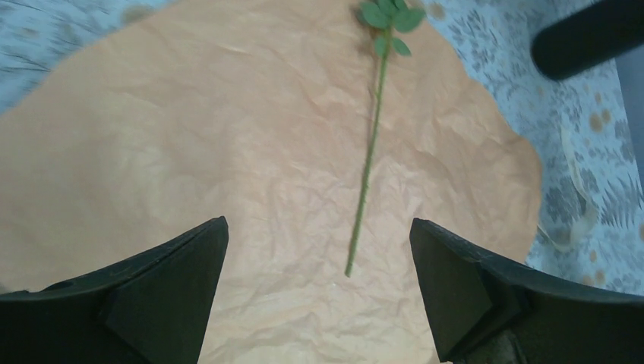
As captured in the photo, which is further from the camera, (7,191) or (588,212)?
(588,212)

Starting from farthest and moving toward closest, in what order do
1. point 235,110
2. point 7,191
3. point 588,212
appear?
point 588,212 → point 235,110 → point 7,191

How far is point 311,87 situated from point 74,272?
11.59 inches

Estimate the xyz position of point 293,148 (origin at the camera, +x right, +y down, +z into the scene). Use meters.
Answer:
(-0.034, -0.040, 0.363)

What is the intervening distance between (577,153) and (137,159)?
2.251 feet

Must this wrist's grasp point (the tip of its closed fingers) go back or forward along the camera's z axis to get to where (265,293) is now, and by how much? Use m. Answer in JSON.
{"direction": "forward", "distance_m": 0.184}

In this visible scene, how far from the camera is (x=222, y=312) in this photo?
1.033ft

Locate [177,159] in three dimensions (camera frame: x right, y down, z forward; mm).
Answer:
(-141, -24, 313)

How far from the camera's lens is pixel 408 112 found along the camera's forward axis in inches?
17.12

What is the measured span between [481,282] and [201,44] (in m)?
0.353

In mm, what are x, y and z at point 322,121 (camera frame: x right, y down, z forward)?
(-2, -74, 383)

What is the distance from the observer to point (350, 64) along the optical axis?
41.0 cm

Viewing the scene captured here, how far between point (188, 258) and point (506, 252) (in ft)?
1.458

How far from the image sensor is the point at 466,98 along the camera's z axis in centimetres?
48.1

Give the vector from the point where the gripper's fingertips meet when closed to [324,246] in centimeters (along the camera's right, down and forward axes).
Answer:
(0.3, 5.0, 21.5)

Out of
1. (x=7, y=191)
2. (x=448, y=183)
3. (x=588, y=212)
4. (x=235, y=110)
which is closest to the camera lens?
(x=7, y=191)

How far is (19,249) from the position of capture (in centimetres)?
25.7

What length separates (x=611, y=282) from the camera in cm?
56.8

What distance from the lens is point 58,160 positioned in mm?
273

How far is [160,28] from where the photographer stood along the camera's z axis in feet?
1.071

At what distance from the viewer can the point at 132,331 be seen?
2.97 inches

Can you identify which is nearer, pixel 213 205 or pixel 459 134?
pixel 213 205

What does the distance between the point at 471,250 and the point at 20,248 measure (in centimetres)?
32.9

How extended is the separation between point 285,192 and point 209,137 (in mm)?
96

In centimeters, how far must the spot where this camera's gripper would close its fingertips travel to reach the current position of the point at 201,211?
20.4

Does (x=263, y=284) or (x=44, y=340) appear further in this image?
(x=263, y=284)

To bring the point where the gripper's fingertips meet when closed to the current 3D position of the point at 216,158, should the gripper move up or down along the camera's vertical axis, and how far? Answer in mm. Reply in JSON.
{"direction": "up", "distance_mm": 45}
